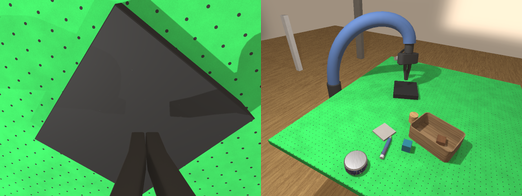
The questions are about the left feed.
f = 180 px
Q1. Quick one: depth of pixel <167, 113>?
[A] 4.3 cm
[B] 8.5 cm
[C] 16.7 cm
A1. [C]

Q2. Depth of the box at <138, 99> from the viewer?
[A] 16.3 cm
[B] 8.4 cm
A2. [A]

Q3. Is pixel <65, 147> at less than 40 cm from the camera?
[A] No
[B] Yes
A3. [B]

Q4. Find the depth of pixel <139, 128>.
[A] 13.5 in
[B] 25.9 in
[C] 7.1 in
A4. [C]

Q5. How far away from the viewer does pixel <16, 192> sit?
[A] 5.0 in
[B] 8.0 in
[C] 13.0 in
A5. [C]

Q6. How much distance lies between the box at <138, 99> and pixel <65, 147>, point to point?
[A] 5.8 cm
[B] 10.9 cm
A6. [B]

